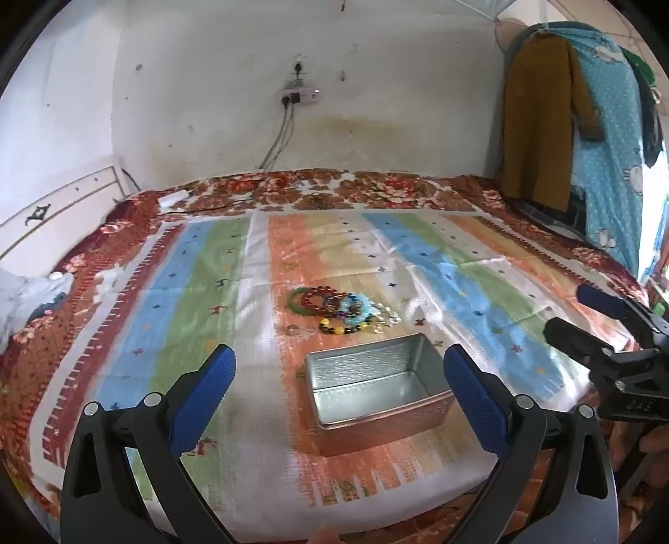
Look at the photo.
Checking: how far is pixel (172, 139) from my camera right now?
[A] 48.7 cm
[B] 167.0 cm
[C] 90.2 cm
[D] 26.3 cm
C
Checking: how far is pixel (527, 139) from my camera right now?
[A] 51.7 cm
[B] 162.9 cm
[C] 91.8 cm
C
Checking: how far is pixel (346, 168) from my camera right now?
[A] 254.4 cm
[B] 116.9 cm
B
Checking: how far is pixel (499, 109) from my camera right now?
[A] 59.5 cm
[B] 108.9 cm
B
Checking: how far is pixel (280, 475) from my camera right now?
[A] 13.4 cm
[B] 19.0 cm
B
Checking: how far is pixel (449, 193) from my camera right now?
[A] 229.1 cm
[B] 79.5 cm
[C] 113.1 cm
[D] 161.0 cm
C
